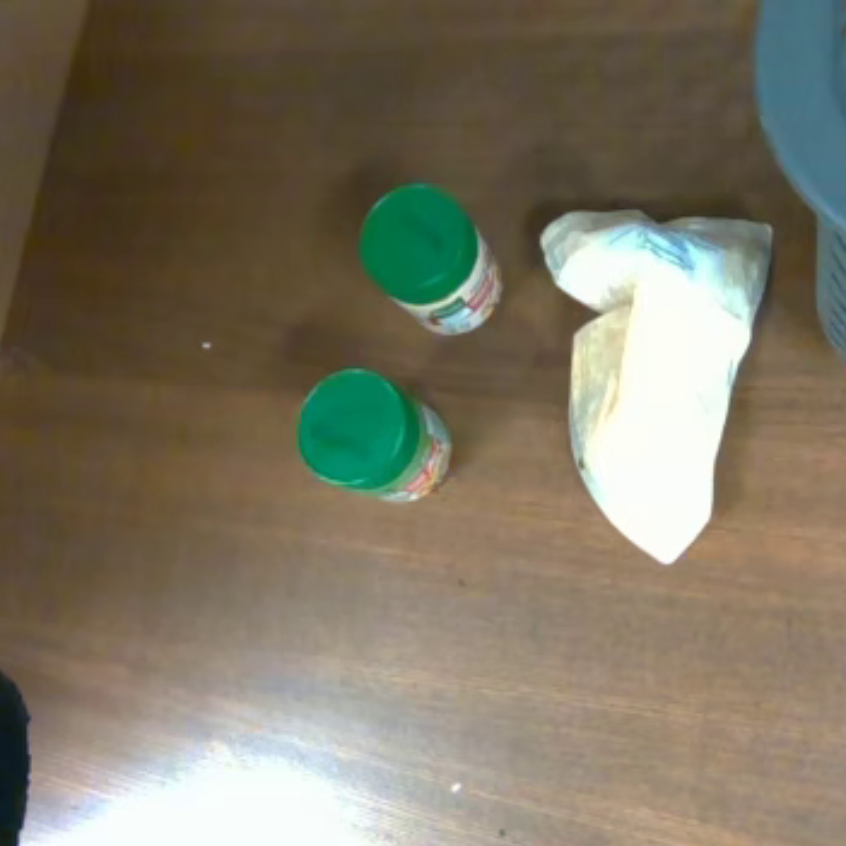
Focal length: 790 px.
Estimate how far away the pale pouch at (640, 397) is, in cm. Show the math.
Actual size ≈ 17.6 cm
Edges: (628, 535), (657, 225)
Apparent size = √((657 - 628)² + (535 - 225)²) = 311 px
Distance = focal length × actual size / apparent size = 790 × 17.6 / 311 = 44.7 cm
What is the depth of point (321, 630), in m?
0.502
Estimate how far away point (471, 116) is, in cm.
55.4
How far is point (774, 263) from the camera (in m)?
0.480
